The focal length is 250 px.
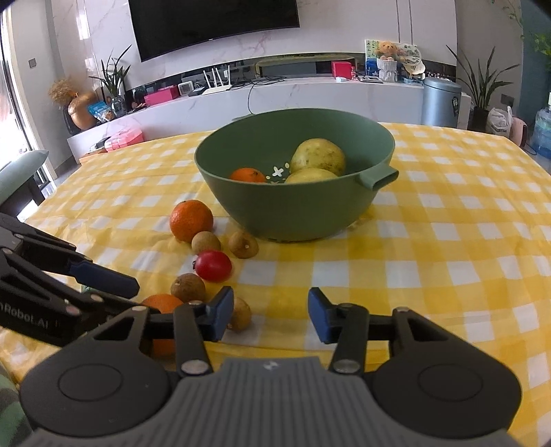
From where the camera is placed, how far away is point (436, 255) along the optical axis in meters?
0.203

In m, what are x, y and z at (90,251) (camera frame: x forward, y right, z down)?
(0.273, -0.232, 0.025)

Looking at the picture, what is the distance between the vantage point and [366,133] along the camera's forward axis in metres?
0.265

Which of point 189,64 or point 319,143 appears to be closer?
point 319,143

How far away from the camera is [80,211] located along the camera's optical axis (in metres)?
0.361

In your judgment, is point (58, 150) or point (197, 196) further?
point (58, 150)

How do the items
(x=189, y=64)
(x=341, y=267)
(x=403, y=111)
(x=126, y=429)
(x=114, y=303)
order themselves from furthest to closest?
(x=189, y=64) > (x=403, y=111) > (x=341, y=267) > (x=114, y=303) > (x=126, y=429)

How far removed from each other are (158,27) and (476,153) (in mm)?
2038

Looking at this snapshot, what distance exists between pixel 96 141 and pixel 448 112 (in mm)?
2704

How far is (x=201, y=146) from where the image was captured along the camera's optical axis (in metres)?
0.253

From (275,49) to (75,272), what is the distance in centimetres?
186.0

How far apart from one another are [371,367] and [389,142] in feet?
0.638

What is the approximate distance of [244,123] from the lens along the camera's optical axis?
30.3cm

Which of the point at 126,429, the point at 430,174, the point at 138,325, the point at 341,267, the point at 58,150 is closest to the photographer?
the point at 126,429

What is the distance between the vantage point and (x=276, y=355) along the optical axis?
0.534ft

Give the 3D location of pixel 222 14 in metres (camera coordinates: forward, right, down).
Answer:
(1.246, -0.324, -1.448)

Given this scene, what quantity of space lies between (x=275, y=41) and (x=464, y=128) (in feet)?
4.797

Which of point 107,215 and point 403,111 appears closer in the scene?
point 107,215

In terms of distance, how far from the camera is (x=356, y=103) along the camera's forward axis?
1435 mm

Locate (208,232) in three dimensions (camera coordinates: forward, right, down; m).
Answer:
(0.238, -0.059, 0.001)

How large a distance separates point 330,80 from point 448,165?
55.52 inches

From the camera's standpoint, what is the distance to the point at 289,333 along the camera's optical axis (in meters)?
0.174

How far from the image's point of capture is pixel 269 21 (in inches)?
49.81
